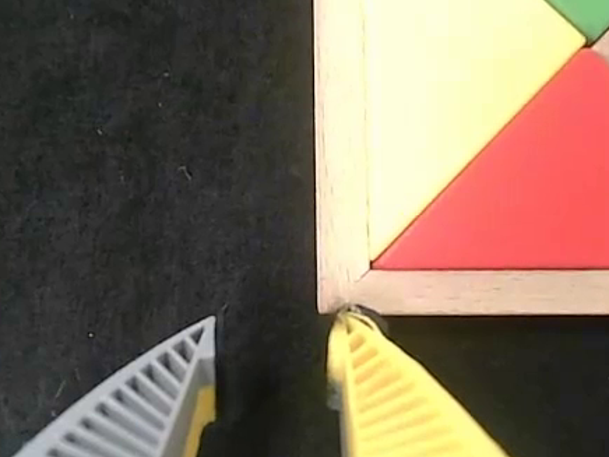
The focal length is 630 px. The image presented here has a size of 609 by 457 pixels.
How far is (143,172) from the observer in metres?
0.139

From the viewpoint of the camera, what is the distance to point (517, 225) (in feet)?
0.455

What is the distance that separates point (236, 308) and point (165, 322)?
0.052ft

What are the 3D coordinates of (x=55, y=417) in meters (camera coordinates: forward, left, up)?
(0.131, 0.053, -0.040)

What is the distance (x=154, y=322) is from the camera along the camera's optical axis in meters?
0.135

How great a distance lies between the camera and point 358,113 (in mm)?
138

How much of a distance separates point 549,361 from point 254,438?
0.213 feet

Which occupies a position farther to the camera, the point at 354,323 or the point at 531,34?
the point at 531,34

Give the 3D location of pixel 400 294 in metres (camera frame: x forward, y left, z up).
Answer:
(0.135, -0.020, -0.014)

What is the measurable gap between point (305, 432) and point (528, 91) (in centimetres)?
8.8

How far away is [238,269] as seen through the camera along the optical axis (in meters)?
0.138

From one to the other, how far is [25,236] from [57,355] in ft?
0.088

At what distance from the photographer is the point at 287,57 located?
0.473 feet

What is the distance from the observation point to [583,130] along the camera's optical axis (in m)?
0.142

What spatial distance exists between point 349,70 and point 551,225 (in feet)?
0.177

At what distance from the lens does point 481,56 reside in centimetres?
14.3

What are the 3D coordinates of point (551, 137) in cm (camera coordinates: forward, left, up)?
(14.2, -5.3, 1.9)

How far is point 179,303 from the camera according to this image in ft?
0.447

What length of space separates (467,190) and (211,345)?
0.063 metres
